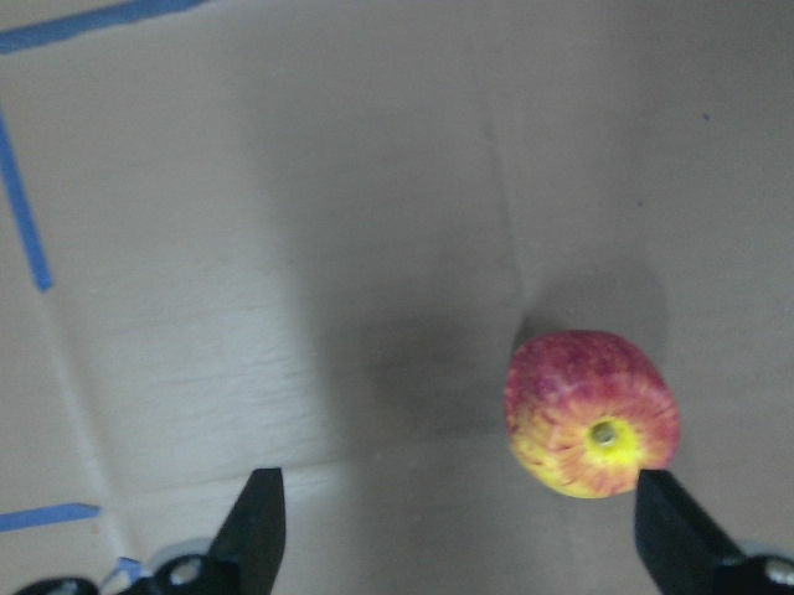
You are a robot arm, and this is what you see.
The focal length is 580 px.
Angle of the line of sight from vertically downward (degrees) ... 11
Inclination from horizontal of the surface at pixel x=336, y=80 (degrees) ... 0
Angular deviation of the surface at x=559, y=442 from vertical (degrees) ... 81
